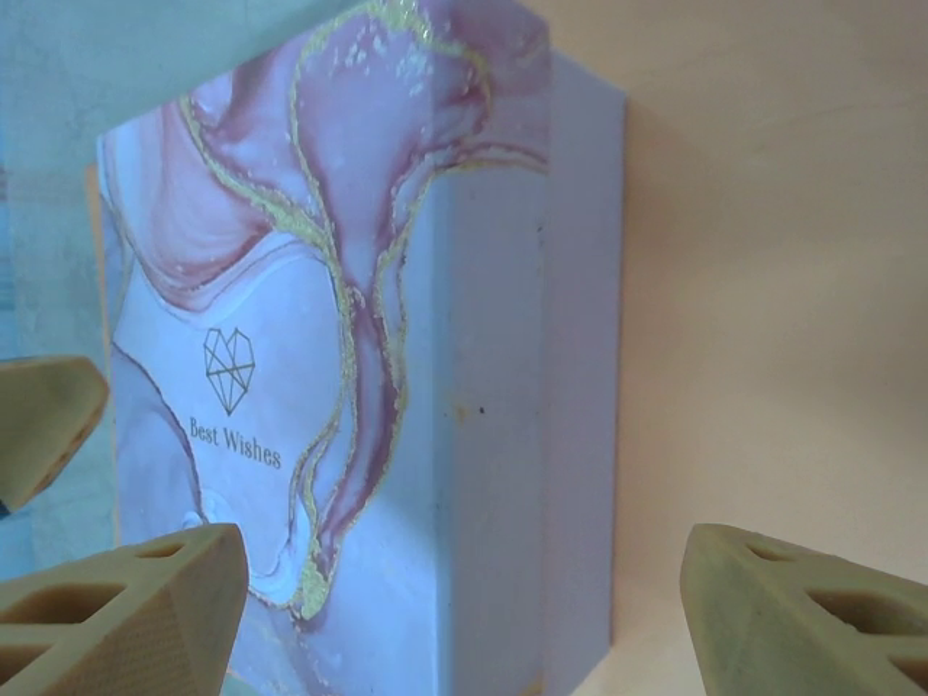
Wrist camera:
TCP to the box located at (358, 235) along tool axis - 3 centimetres
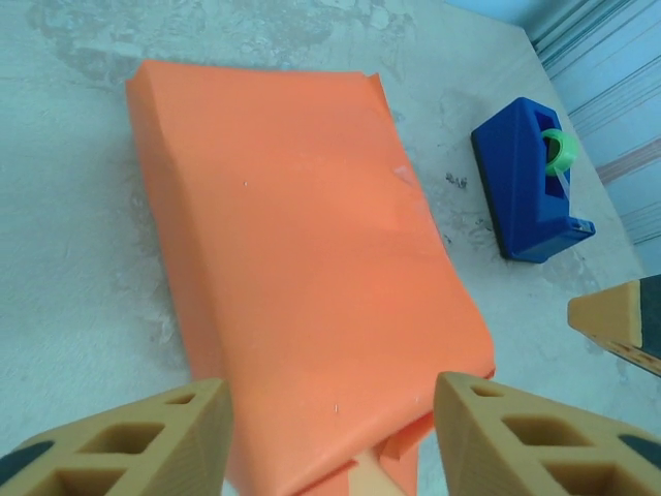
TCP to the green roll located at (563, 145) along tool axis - 31 centimetres
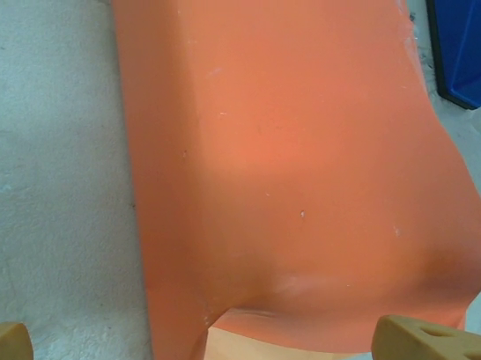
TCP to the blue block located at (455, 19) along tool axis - 31 centimetres
